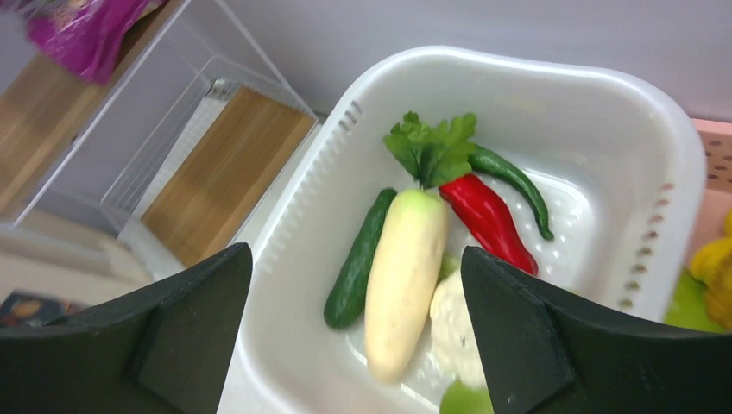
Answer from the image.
Which way across the photo must the white basket at (593,131) be dragged so that it reaches the radish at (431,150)? Answer right or left.
left
fingertips past the radish after moving the gripper 10 cm forward?
nope
Is the gripper's fingertip position short of the white basket at (593,131) after moving 12 cm forward?
yep
